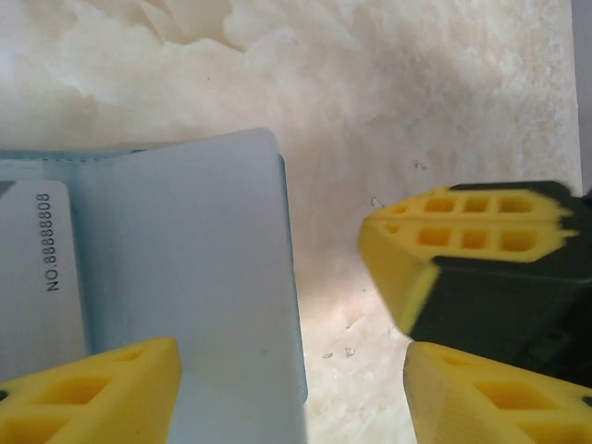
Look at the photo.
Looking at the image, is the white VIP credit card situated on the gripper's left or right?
Left.
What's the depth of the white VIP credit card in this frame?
The camera is 94 mm from the white VIP credit card.
